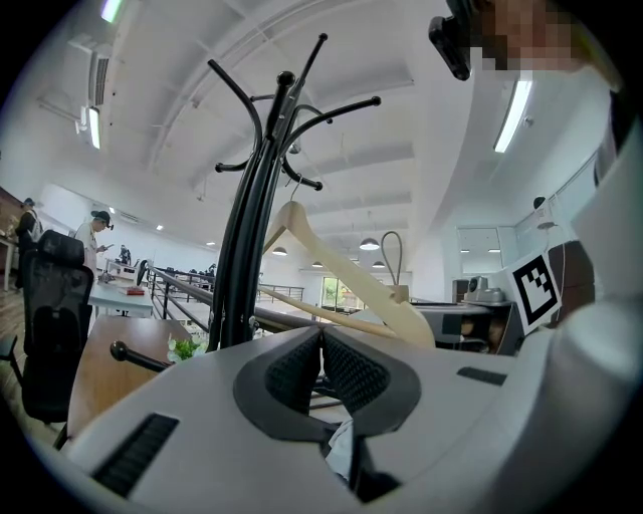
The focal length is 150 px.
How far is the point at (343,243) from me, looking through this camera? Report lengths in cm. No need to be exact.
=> 557 centimeters
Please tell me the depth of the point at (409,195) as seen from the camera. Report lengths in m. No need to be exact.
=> 3.37 meters
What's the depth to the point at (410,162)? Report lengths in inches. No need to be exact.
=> 98 inches
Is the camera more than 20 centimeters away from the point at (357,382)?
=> No
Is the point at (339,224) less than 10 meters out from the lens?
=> Yes
